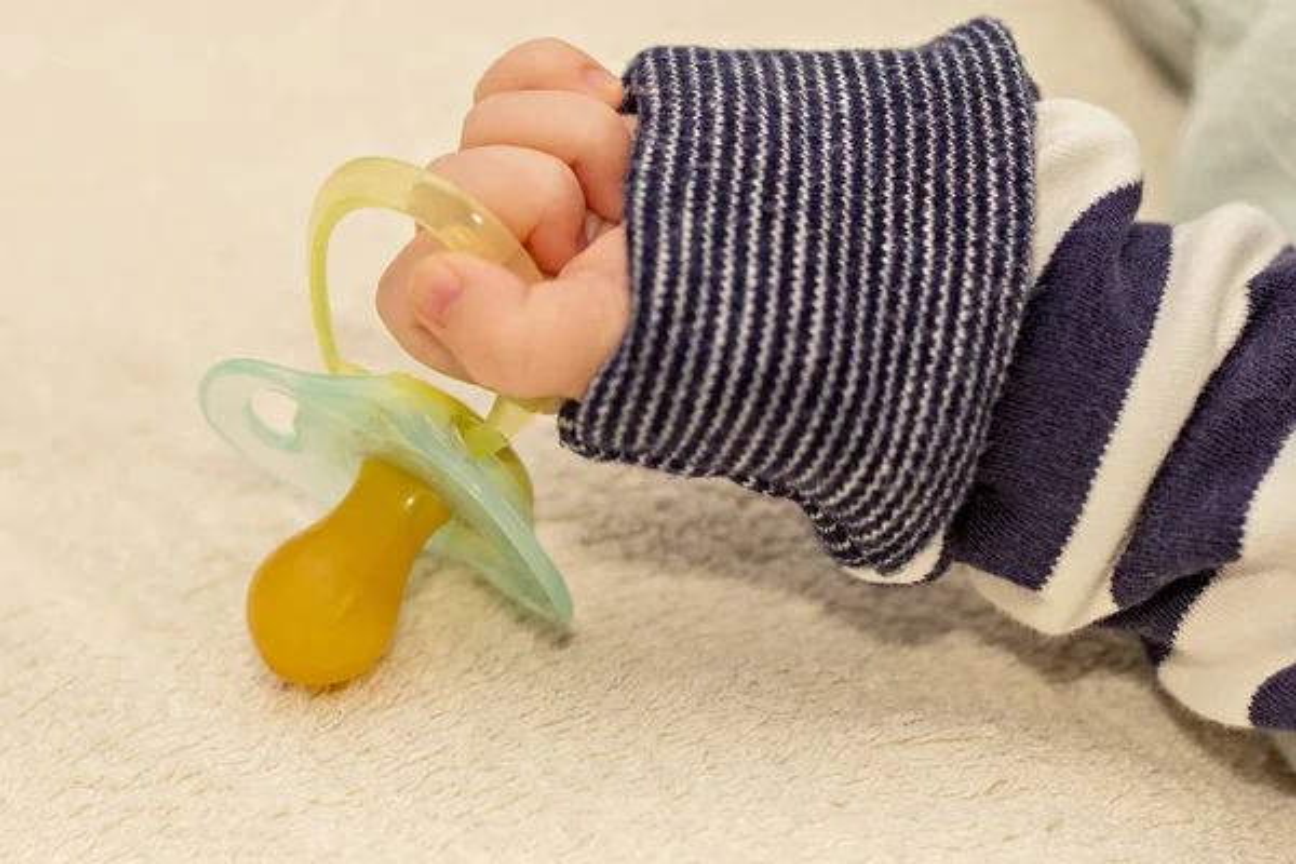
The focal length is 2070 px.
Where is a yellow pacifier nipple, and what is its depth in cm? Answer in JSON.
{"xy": [342, 579], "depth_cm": 24.0}
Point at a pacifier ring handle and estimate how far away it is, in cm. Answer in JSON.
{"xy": [441, 225], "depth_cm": 22.0}
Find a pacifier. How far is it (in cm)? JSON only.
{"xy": [381, 461], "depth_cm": 24.6}
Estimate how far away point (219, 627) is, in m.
0.253
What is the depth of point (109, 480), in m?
0.272
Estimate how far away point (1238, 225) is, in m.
0.242
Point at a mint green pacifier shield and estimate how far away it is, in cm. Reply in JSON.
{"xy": [402, 443], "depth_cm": 23.5}
